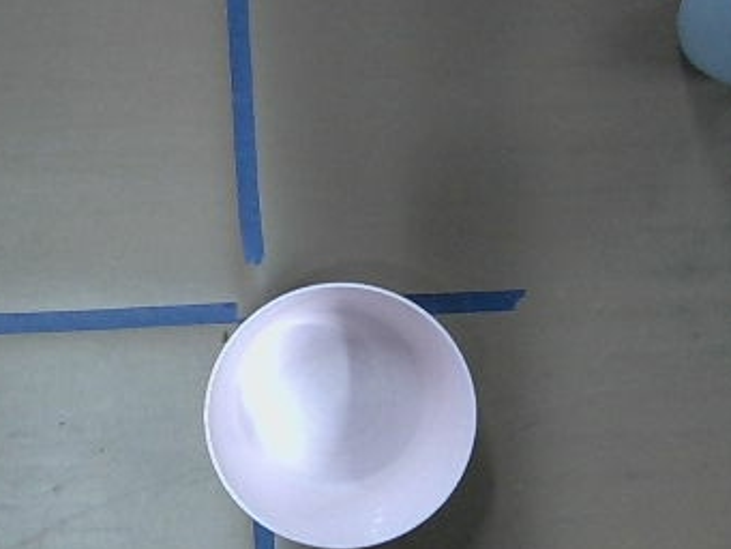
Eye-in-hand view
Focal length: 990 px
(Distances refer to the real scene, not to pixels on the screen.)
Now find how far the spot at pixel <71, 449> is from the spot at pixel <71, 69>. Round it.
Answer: 7in
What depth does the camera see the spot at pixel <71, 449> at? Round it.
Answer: 19in
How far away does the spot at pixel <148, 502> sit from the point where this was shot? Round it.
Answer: 19in
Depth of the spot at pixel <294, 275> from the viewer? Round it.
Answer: 19in
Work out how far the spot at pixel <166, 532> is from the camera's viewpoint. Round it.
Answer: 19in
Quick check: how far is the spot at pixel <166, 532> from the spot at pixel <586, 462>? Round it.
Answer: 8in
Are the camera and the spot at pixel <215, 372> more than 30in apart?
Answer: No
